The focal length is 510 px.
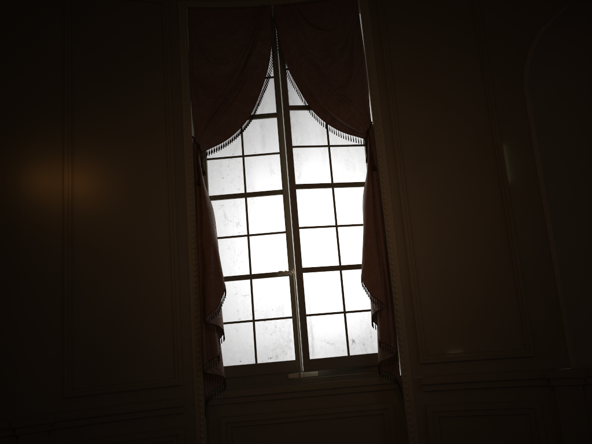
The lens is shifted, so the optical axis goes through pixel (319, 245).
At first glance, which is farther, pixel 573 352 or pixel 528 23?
pixel 528 23

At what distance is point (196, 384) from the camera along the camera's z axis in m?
3.36

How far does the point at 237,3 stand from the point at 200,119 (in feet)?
3.24

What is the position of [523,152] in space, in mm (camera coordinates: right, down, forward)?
(1311, -597, 3299)

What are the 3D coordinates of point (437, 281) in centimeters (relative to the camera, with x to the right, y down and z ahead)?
(78, 24, 340)

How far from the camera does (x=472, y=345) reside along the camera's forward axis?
3.27 meters

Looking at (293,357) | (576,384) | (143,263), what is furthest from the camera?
(293,357)

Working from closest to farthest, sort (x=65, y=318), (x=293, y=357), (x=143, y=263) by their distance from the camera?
(x=65, y=318) → (x=143, y=263) → (x=293, y=357)

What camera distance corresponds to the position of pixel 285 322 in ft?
12.1

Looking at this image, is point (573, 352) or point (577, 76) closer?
point (573, 352)

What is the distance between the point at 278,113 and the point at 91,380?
2.30 metres

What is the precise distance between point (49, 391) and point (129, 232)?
1.09 m

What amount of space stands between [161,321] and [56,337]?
62 cm

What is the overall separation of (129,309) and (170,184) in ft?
2.93

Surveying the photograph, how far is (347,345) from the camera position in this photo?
3.61 meters

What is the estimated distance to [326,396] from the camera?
3.61 meters

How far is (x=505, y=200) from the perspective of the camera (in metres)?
3.30

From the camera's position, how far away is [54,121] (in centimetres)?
340

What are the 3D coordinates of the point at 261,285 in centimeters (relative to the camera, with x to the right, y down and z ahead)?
(-43, 29, 375)

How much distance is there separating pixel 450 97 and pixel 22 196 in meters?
2.88

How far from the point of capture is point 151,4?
3.81 meters

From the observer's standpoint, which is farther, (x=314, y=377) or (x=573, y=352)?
(x=314, y=377)

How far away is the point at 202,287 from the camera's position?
342 centimetres
